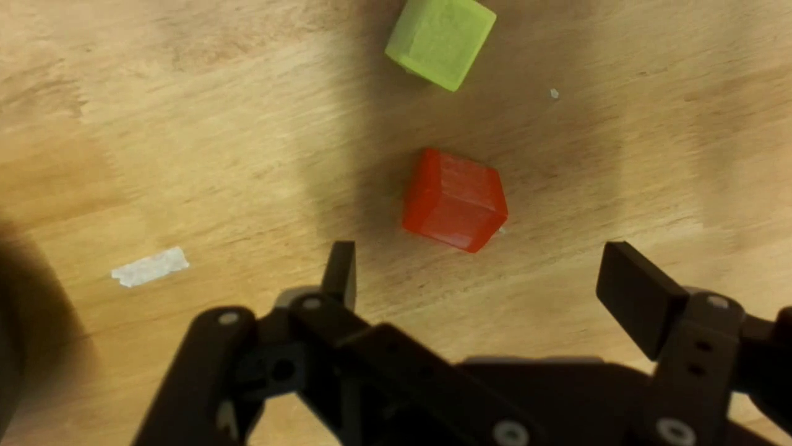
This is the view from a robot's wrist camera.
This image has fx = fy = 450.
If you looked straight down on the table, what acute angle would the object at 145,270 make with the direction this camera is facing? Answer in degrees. 73
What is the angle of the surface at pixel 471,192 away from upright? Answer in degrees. 16
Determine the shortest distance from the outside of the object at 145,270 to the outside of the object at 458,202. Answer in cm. 11.7
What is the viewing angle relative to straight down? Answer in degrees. 20
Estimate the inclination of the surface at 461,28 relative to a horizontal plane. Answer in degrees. 4
